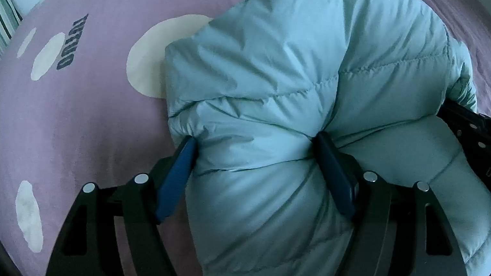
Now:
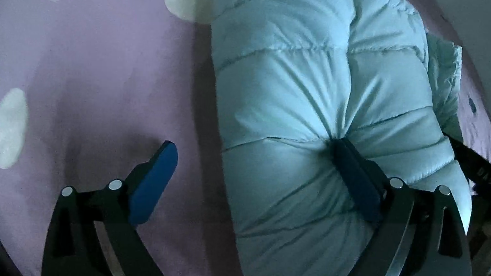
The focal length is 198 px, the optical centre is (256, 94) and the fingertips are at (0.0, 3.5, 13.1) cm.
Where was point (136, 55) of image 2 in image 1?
[107, 139]
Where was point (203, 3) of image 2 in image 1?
[163, 69]
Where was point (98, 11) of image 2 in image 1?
[70, 93]
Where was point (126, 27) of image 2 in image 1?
[96, 111]
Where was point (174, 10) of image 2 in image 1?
[135, 83]
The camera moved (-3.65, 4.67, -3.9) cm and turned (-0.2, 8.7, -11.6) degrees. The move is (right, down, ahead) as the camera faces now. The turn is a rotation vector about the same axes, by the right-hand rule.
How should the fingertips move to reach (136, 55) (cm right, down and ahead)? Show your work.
Match in image 1: (107, 139)
Lens distortion: too large to triangulate
Estimated depth ≈ 14.4 cm
Right of the camera ≈ -10.2 cm
Down from the camera ≈ -3.3 cm
Offset = (right, down, depth) − fingertips = (-10.2, -3.3, 14.4) − (0.0, 3.5, 13.1) = (-10.2, -6.8, 1.3) cm
Between the fingers? no
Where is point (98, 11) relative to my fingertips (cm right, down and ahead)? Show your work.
Match in image 1: (70, 93)
Lens distortion: too large to triangulate
Estimated depth ≈ 15.0 cm
Right of the camera ≈ -17.3 cm
Down from the camera ≈ -9.0 cm
Offset = (right, down, depth) − fingertips = (-17.3, -9.0, 15.0) − (0.0, 3.5, 13.1) = (-17.3, -12.5, 1.9) cm
Between the fingers? no
